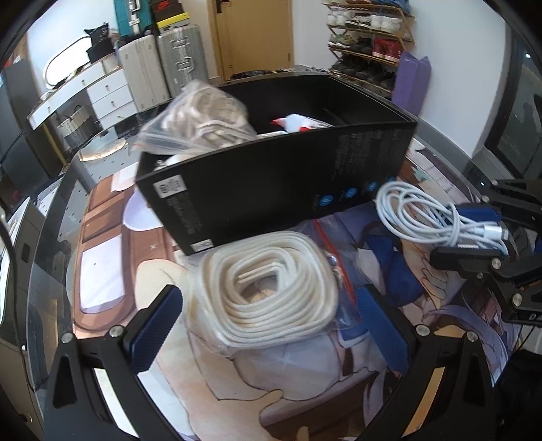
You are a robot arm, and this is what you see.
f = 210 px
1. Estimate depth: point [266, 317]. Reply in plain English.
The camera is 9.3 centimetres from point [266, 317].
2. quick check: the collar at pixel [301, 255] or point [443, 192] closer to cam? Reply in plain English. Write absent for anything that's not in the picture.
absent
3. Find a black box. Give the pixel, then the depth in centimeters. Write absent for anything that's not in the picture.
[278, 183], 10.8 centimetres
